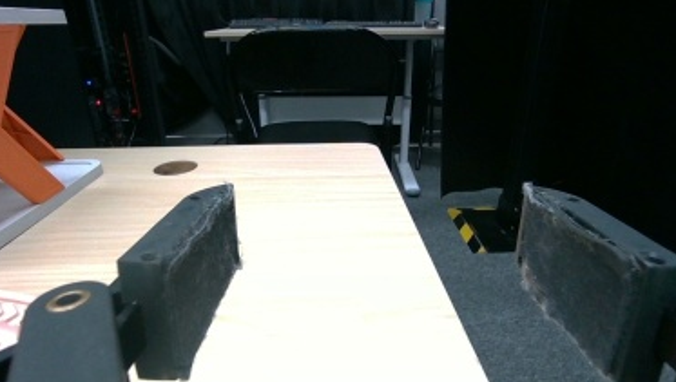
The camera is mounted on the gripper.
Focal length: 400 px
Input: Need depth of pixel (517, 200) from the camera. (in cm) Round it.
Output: 135
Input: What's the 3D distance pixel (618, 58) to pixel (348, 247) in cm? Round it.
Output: 102
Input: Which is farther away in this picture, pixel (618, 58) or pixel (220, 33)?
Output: pixel (220, 33)
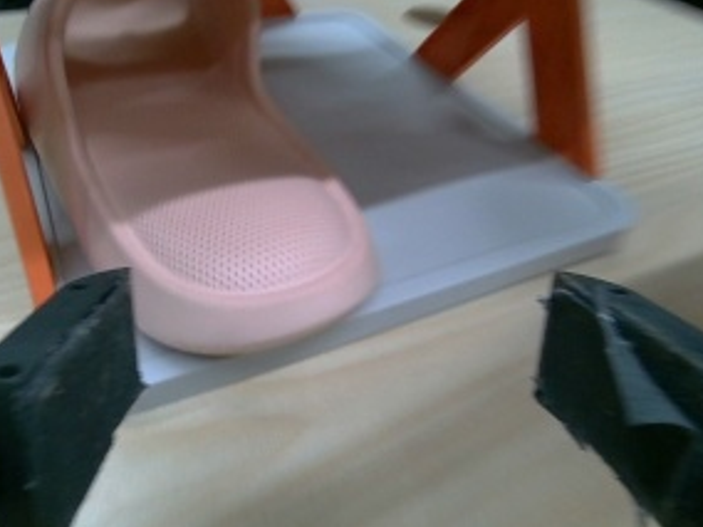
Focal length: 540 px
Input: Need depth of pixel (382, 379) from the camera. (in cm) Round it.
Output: 18
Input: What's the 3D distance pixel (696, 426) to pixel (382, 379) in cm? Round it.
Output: 12
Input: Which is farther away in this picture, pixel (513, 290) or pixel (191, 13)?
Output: pixel (191, 13)
